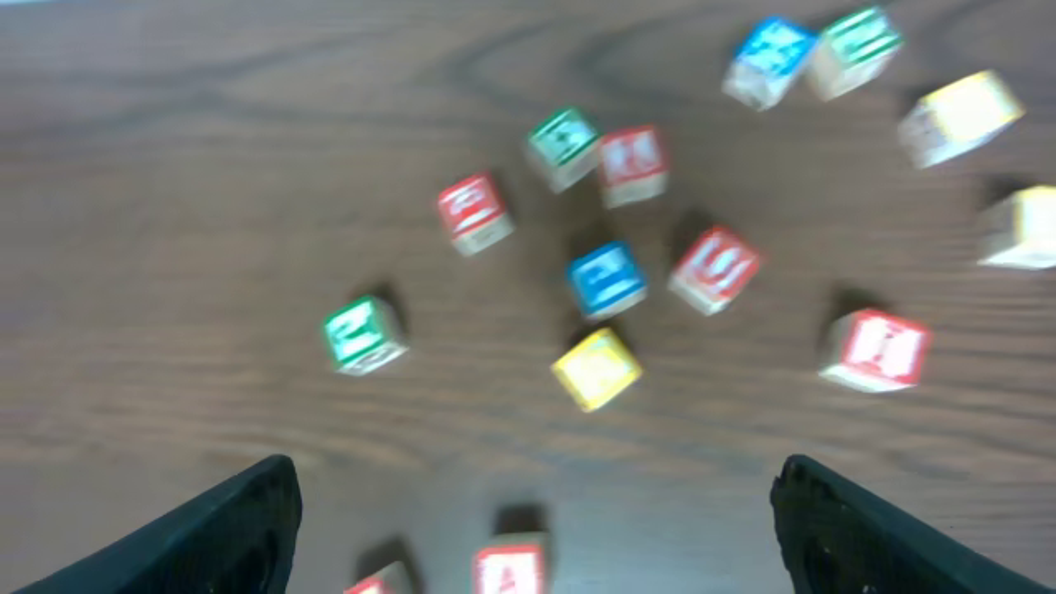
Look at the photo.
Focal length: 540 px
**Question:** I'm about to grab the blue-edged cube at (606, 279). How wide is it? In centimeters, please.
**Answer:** roughly 3.4 cm

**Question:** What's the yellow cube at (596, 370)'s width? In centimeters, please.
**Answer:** roughly 3.5 cm

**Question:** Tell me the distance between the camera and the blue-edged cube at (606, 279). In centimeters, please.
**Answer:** roughly 27.8 cm

